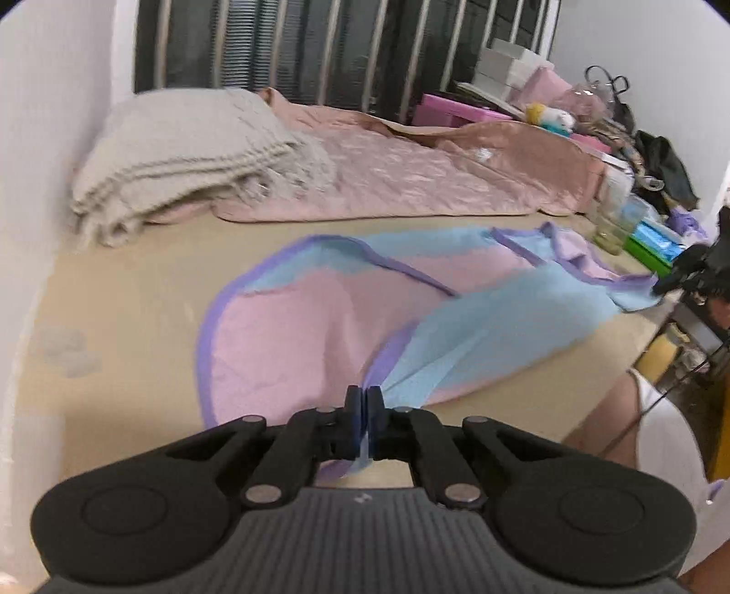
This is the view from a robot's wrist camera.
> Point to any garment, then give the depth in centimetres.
(320, 328), 24.9 cm
